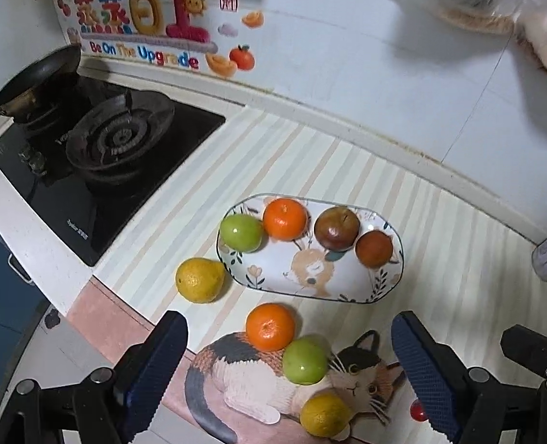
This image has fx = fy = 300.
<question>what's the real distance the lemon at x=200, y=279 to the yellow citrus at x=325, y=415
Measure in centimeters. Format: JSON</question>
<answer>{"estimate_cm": 22.4}</answer>
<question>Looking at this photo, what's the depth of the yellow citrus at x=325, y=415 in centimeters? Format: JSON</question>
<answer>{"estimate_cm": 28.1}</answer>
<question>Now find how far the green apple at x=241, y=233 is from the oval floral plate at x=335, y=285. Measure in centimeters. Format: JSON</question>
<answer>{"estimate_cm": 15.1}</answer>
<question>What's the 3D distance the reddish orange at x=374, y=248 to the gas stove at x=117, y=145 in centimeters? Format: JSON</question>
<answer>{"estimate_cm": 52.4}</answer>
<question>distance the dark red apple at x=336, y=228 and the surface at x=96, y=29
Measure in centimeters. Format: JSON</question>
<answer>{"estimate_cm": 90.4}</answer>
